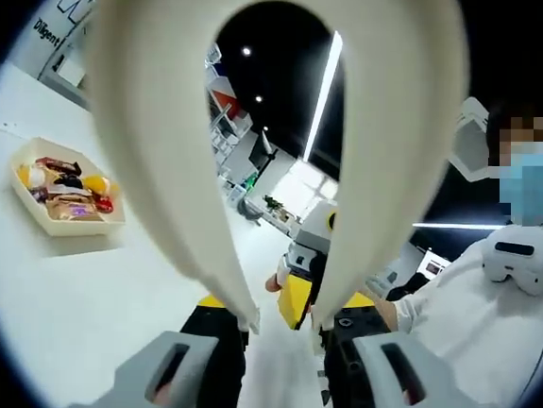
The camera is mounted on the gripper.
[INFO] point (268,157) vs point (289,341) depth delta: 2.03 meters.
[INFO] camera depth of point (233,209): 1.18 meters.
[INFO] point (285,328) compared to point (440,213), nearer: Point (285,328).
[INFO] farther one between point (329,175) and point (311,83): Point (329,175).
